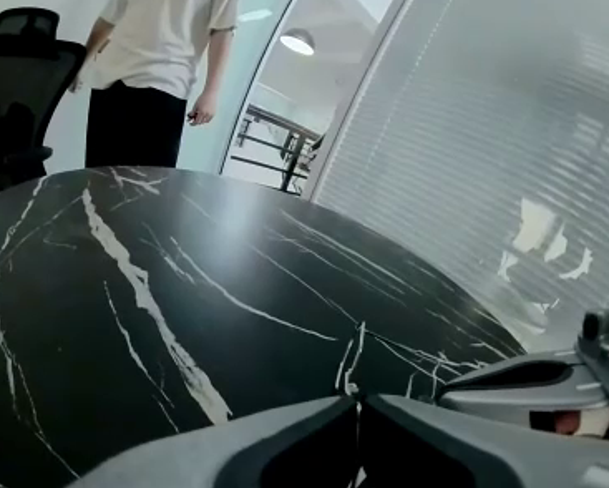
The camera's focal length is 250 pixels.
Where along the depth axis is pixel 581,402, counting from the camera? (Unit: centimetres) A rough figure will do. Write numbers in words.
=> six centimetres
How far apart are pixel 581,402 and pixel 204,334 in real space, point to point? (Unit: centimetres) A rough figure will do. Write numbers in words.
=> twenty-three centimetres
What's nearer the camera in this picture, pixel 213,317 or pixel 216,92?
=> pixel 213,317
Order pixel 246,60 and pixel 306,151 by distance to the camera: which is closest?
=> pixel 246,60
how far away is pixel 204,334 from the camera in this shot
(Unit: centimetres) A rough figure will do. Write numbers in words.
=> seventeen centimetres
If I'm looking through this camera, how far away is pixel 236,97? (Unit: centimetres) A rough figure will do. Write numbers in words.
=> one hundred forty-six centimetres
